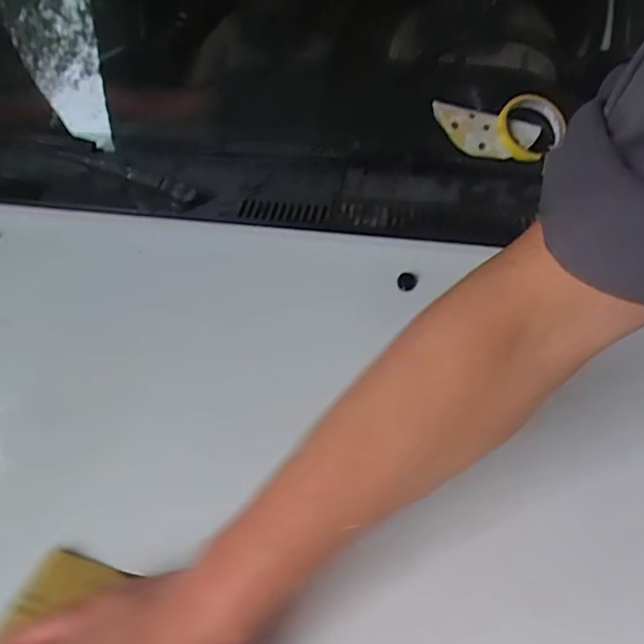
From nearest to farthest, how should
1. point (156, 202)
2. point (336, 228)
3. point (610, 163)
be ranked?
1. point (610, 163)
2. point (336, 228)
3. point (156, 202)

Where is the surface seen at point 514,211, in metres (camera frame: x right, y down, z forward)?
(0.229, -0.132, 0.657)

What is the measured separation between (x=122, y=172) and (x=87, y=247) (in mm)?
113

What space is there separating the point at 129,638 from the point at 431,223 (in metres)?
0.517

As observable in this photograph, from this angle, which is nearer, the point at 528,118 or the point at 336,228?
the point at 336,228

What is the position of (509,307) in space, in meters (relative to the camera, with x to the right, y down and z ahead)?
(0.092, -0.007, 0.272)

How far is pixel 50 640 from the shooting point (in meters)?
0.320

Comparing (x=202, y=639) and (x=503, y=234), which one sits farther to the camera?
(x=503, y=234)

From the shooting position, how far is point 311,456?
29.5 cm

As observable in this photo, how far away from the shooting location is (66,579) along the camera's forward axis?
354 mm

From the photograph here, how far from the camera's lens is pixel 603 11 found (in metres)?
1.560

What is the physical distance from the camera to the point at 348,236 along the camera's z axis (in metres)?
0.638

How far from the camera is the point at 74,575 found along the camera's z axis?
356 mm

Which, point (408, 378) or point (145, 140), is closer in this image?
point (408, 378)

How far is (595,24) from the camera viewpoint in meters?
1.574

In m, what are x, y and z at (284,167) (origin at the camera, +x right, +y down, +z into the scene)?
(-0.050, -0.209, 0.746)

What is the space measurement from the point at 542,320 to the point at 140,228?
0.554 metres

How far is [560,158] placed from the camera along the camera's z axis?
10.20 inches

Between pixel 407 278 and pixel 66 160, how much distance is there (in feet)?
1.676

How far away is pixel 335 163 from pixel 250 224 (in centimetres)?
15.5

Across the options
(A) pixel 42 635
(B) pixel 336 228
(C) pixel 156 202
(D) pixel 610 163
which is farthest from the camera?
(C) pixel 156 202

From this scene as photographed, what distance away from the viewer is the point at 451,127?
73.6 cm

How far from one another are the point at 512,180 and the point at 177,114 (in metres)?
0.579
